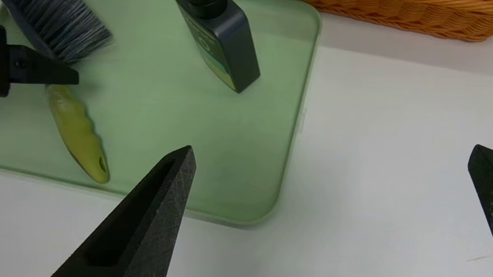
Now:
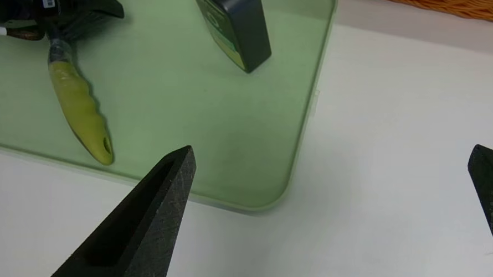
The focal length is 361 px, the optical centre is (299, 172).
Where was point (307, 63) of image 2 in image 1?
[294, 83]
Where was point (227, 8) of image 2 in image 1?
[217, 33]
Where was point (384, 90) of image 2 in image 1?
[368, 107]
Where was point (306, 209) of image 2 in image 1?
[296, 221]
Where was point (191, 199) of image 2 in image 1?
[187, 212]
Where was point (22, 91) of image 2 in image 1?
[20, 114]
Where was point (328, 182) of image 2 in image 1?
[316, 195]
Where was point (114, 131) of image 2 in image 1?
[109, 151]
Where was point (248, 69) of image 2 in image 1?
[238, 90]
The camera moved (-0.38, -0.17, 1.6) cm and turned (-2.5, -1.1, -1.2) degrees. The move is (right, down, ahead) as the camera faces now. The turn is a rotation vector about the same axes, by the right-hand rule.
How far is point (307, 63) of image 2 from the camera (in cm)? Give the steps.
Same point in image 1: (294, 83)
Lens distortion: small
Corrected for the turn = (294, 83) rotated by (2.5, 1.1, 1.2) degrees = (303, 66)
Disparity in x = 303 − 307 = -4 px, too small to triangulate
Depth ≈ 37.9 cm
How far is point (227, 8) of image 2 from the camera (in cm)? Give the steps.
Same point in image 1: (217, 33)
Lens distortion: small
Corrected for the turn = (217, 33) rotated by (2.5, 1.1, 1.2) degrees = (226, 14)
Disparity in y = 14 − 8 = 6 px, too small to triangulate
Depth ≈ 28.2 cm
